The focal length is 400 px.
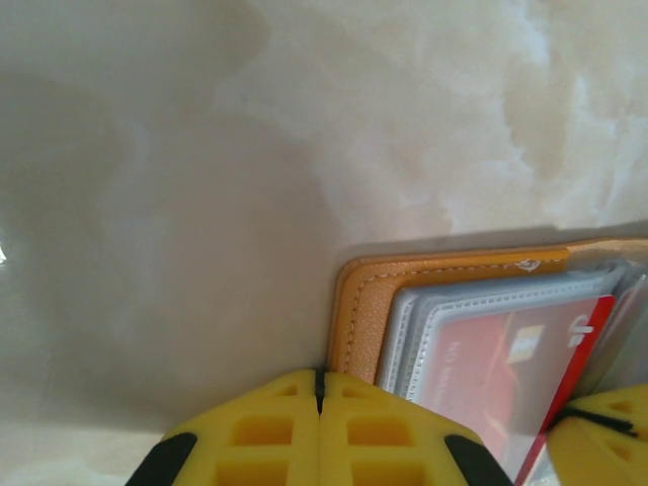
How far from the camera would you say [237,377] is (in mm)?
85

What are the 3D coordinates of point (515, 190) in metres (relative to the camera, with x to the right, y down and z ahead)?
(0.044, -0.012, 0.087)

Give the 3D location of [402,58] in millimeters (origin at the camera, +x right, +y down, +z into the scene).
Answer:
(14, -31, 65)

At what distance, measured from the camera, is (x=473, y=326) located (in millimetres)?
88

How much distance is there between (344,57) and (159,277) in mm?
48

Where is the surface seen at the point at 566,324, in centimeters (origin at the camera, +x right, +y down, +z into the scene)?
(6.2, 1.9, 9.9)

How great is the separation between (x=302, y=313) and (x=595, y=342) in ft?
0.273

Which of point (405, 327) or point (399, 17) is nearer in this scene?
point (399, 17)

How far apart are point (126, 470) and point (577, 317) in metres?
0.112

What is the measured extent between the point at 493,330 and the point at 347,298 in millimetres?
37

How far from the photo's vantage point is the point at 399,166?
0.245ft

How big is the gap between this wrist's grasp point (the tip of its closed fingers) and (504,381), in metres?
0.047

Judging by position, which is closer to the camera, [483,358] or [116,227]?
[116,227]

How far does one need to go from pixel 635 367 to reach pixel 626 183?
61 millimetres

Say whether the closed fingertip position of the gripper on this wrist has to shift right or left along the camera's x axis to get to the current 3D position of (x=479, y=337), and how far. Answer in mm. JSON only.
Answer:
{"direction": "right", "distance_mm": 36}

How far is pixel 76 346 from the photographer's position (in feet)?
0.227

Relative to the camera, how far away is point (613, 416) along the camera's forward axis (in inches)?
4.28

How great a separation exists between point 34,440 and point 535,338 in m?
0.110

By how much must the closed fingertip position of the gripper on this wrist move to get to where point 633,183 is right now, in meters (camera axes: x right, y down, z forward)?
(0.079, -0.050, 0.006)

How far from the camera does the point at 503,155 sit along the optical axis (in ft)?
0.268

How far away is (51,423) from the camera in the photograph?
74 millimetres

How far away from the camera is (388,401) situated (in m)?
0.075

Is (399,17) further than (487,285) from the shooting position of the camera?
No

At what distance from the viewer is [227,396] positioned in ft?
0.283
